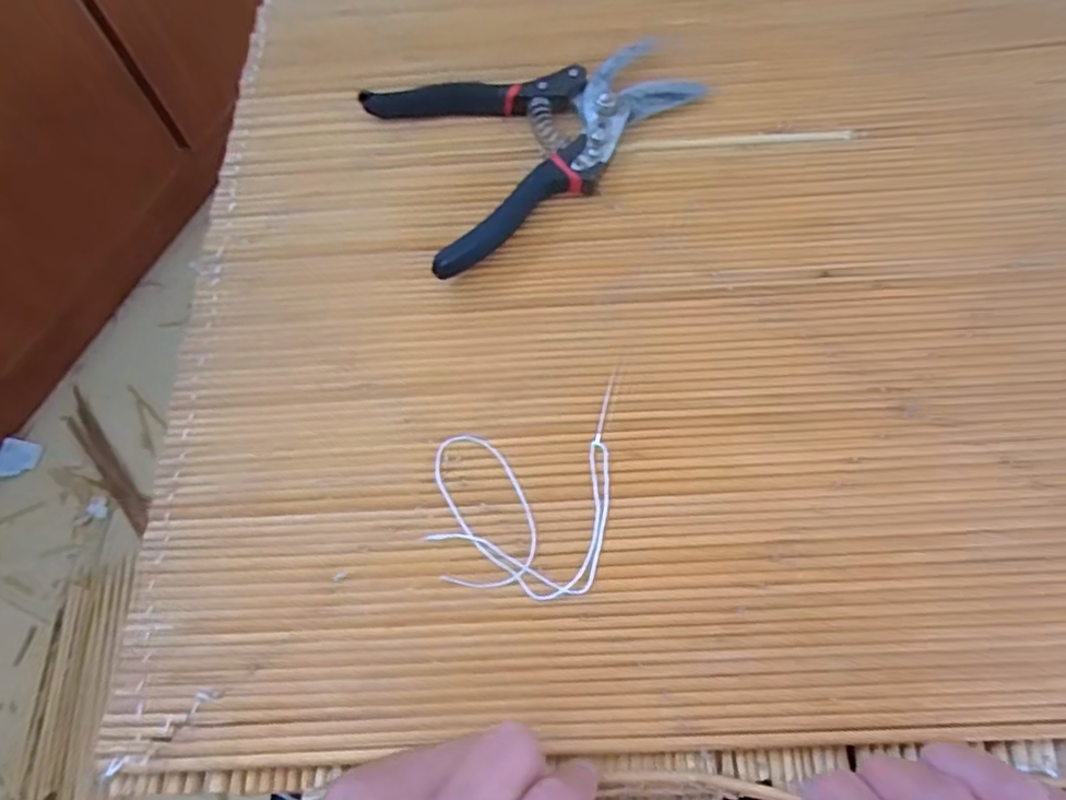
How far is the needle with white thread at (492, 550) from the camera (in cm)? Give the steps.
Edge pixels: (614, 379), (443, 579)
Actual size across the line of sight ~ 12.2 cm
Apparent size = sqrt((614 - 443)**2 + (579 - 379)**2) = 263 px
Focal length ~ 690 px
Distance from the camera = focal length * actual size / apparent size = 690 * 12.2 / 263 = 32.0 cm
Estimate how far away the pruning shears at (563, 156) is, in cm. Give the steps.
Edge pixels: (358, 98), (705, 87)
Actual size across the line of sight ~ 20.6 cm
Apparent size = sqrt((705 - 358)**2 + (98 - 87)**2) = 347 px
Distance from the camera = focal length * actual size / apparent size = 690 * 20.6 / 347 = 41.0 cm
